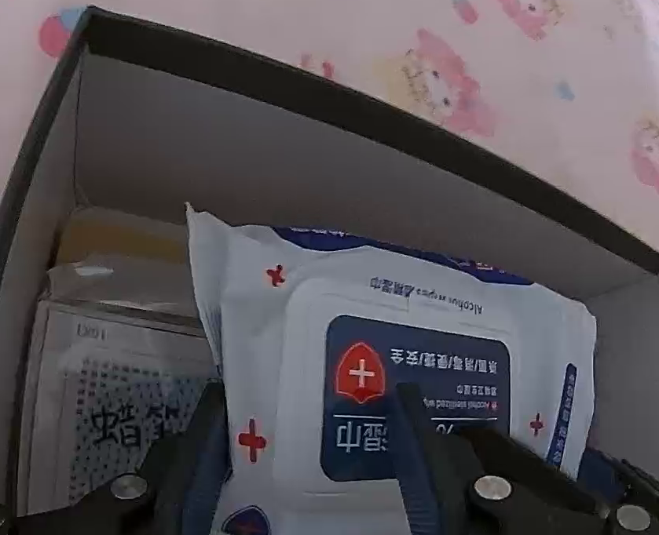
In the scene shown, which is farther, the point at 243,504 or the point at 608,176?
the point at 608,176

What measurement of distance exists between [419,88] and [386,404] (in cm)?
18.4

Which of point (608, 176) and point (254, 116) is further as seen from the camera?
point (608, 176)

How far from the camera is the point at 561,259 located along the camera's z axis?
0.190 m

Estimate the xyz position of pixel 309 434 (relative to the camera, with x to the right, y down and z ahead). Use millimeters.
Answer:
(-4, 39, 109)

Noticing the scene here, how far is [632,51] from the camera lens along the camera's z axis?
336 mm

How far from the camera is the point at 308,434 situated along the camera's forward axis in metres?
0.109

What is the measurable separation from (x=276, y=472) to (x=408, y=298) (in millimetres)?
56

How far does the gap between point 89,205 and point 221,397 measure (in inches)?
3.52

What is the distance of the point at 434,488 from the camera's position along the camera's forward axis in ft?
0.256

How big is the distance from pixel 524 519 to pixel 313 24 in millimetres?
224

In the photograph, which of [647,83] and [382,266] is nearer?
[382,266]

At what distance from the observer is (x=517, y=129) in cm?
26.5

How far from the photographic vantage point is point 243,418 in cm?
10.5

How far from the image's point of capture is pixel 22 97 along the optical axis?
0.452ft

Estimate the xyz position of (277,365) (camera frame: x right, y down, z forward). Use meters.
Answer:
(-0.012, 0.023, 0.110)

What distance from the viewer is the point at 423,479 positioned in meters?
0.083
